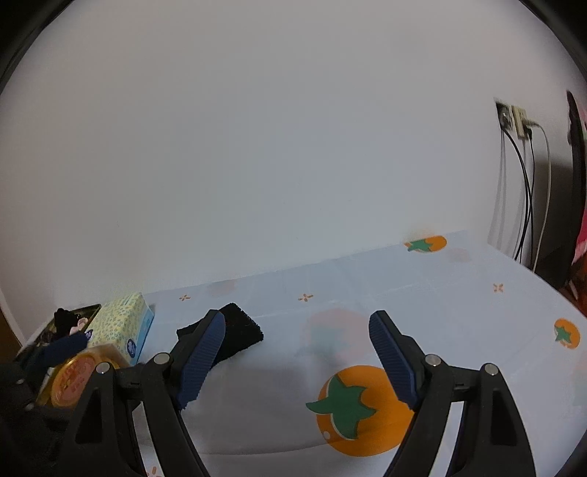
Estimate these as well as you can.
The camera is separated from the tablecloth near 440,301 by 22.7 centimeters.
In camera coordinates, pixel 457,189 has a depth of 34.6 centimeters.
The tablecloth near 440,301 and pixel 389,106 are 30.0 centimeters apart.
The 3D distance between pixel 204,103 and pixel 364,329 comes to 37.2 centimeters.
